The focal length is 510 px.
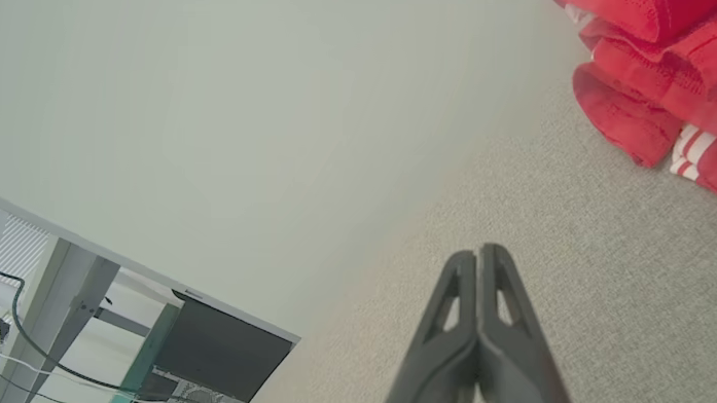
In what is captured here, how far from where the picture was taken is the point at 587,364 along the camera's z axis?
0.210 m

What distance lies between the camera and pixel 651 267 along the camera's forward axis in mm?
204

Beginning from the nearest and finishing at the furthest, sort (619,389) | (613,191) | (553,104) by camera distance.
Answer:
(619,389) < (613,191) < (553,104)

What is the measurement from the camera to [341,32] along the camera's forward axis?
0.834m

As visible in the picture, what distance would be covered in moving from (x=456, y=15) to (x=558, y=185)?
1.833ft

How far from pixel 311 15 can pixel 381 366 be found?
60.1 centimetres

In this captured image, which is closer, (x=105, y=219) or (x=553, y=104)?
(x=553, y=104)

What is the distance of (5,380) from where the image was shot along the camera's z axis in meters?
1.338

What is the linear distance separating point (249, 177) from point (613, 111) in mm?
798

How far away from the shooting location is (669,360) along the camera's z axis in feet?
0.579

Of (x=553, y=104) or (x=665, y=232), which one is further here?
(x=553, y=104)

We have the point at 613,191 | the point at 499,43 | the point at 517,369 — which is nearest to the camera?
the point at 517,369

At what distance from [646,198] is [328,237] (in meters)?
0.839

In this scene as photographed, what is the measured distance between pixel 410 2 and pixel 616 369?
0.706 metres

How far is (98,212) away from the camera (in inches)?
41.86

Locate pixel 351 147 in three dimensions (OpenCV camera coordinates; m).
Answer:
(-0.010, -0.097, 0.931)

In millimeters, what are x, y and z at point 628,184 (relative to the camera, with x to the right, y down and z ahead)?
(141, -10, 246)

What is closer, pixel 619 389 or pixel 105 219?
pixel 619 389

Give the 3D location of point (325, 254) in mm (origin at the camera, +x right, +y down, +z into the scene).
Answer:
(-63, 107, 1061)

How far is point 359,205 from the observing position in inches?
38.86

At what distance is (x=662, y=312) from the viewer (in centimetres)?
18.8

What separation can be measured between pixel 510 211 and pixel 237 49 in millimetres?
655

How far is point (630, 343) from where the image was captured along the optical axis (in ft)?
0.643
